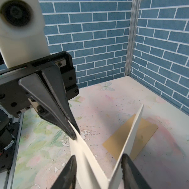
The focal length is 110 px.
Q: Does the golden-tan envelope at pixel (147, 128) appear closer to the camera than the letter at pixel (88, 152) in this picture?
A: No
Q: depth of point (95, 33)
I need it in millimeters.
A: 641 millimeters
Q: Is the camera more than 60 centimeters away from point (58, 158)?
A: No
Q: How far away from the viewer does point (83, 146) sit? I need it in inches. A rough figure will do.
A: 4 inches
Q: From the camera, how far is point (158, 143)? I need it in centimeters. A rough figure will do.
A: 38 centimeters
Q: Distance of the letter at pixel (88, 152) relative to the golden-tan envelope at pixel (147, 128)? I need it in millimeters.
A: 425 millimeters
